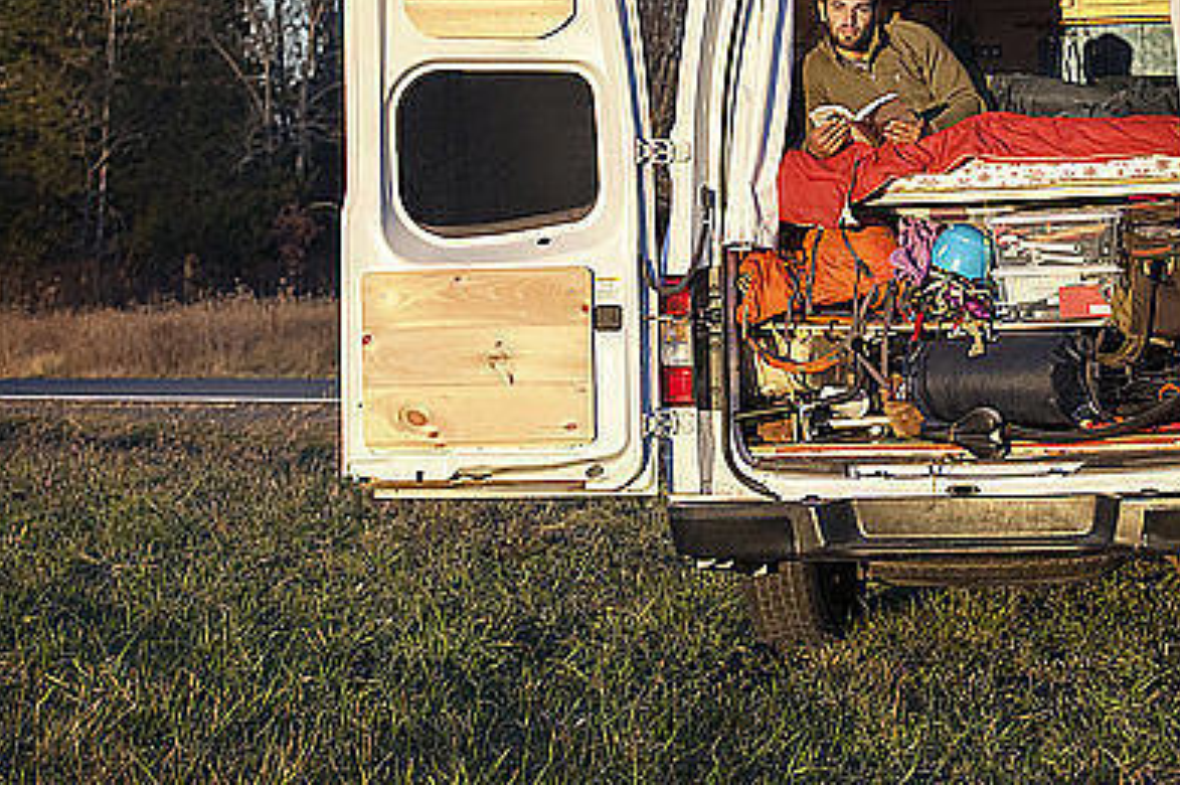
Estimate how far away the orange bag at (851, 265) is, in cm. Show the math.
Endpoints: (811, 267), (893, 267)
True size ≈ 27.4 cm
Size in the image = 893 - 811 = 82 px
Focal length ≈ 2350 px
Depth = focal length × true size / size in the image = 2350 × 27.4 / 82 = 785.2 cm
